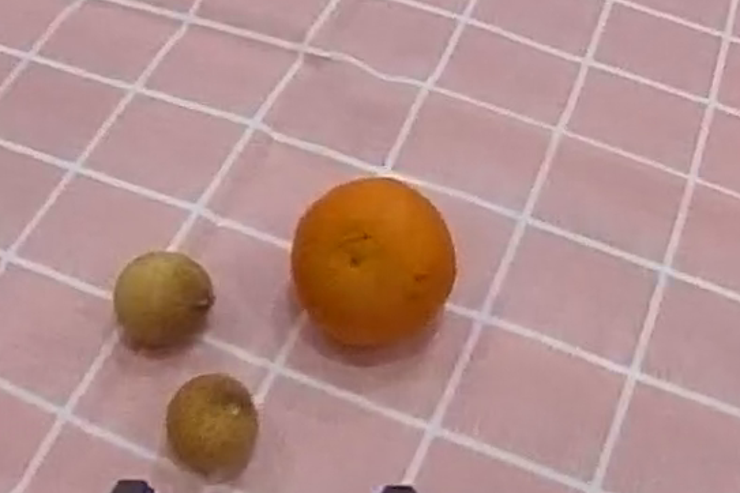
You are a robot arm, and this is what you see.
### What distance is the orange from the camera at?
26.1 centimetres

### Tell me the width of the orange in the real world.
4.3 centimetres

